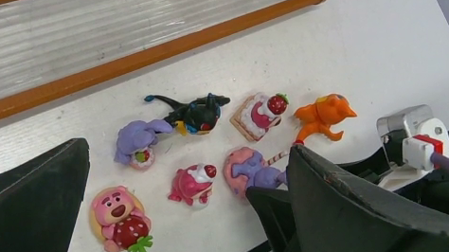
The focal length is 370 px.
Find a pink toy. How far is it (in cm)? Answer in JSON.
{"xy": [119, 222], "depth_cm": 34.0}
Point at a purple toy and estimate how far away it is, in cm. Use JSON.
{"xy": [136, 140], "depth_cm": 33.7}
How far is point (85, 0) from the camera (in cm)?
41.8
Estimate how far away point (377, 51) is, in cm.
58.7
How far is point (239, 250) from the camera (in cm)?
42.1
